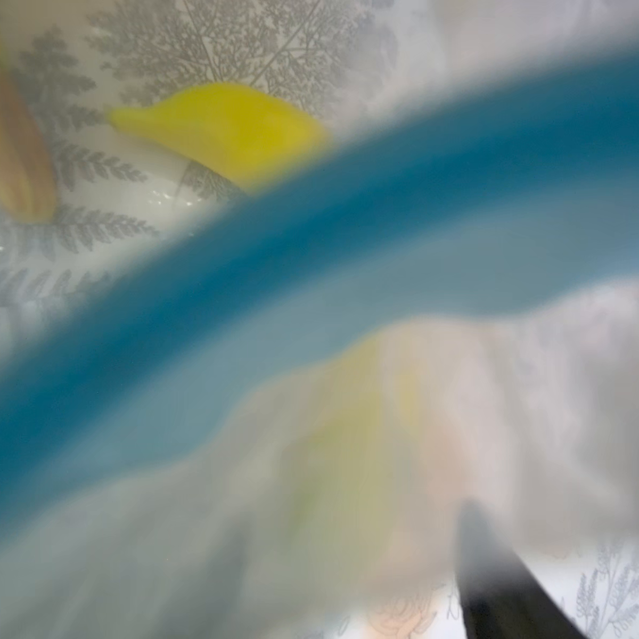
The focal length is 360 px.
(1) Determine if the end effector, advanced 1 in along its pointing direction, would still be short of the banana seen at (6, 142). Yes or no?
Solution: Yes
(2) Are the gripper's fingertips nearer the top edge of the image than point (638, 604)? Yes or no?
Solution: Yes
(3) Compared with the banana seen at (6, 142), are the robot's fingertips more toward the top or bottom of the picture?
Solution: Bottom
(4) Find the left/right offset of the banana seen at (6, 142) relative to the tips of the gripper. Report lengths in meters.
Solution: left: 0.104
